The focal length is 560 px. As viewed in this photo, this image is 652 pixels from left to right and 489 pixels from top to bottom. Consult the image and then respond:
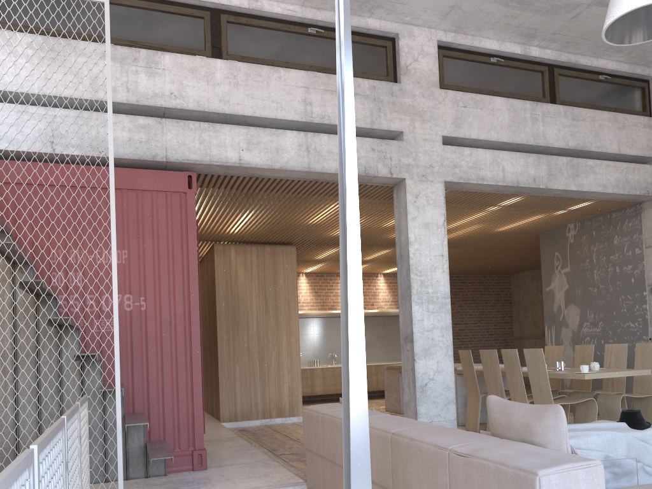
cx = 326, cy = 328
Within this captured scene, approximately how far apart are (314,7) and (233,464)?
5.14 m

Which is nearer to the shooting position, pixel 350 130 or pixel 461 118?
pixel 350 130

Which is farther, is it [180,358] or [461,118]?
[461,118]

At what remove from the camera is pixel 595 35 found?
7.12 meters

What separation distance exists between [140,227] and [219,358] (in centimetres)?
424

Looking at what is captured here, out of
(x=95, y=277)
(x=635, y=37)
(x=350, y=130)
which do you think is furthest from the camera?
(x=95, y=277)

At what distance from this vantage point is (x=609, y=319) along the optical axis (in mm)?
8919

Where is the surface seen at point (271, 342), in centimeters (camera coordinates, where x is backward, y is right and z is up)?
(-994, -97, -24)

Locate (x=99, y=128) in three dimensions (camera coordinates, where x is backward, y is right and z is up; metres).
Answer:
(-5.46, -2.22, 1.95)

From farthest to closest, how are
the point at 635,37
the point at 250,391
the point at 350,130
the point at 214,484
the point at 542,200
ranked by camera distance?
the point at 250,391
the point at 542,200
the point at 214,484
the point at 635,37
the point at 350,130

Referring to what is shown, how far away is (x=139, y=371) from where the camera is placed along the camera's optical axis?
220 inches

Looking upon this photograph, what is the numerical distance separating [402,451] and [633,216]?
23.6 feet

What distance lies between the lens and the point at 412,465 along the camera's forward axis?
3.02 meters

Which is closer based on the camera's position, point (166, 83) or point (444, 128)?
point (166, 83)

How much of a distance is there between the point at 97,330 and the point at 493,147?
533 centimetres

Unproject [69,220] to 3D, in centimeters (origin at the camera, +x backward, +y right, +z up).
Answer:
(-543, -250, 105)

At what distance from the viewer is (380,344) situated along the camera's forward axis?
47.8ft

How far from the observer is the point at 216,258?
31.8 feet

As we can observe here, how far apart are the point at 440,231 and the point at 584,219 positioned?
13.0ft

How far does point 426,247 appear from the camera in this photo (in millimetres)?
6626

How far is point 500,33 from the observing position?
697 centimetres

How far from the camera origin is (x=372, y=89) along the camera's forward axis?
6.49 metres

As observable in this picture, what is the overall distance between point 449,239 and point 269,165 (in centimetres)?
544
